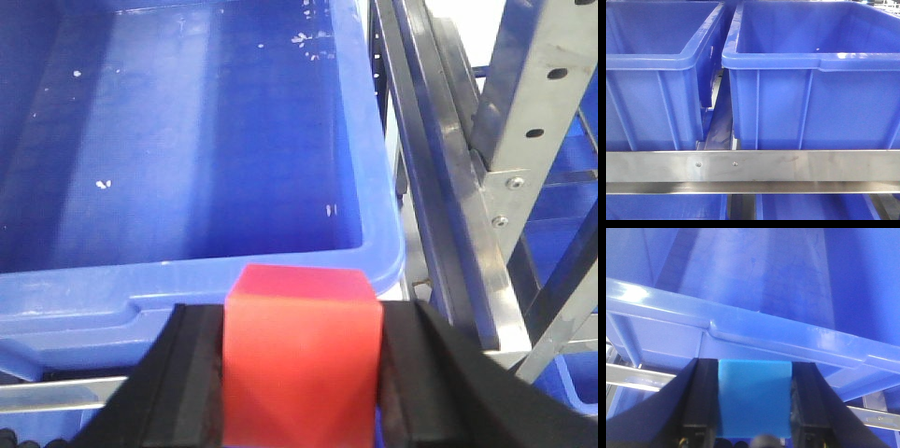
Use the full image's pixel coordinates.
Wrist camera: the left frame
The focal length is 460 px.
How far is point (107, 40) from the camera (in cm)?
55.2
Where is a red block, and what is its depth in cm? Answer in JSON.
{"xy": [301, 345], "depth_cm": 9.4}
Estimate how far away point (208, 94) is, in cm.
49.2
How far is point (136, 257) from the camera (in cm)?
39.2
